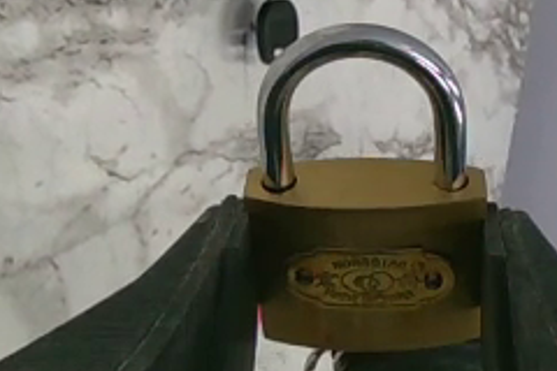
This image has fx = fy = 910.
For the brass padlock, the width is 3.6cm.
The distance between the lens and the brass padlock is 13.6cm.
